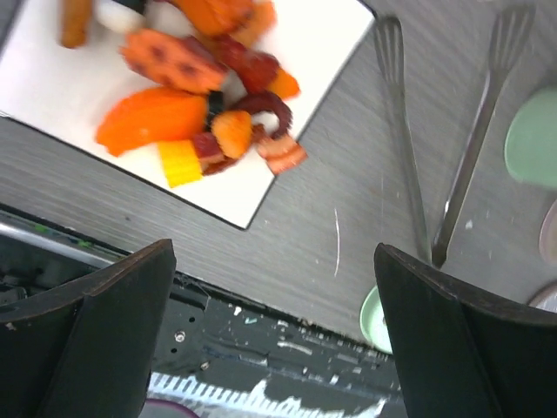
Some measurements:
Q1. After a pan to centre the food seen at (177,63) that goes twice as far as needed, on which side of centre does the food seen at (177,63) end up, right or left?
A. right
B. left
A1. A.

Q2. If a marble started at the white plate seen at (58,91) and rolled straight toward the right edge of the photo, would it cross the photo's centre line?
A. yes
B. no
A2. A.

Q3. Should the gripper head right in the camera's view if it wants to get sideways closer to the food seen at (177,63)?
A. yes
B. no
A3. B.

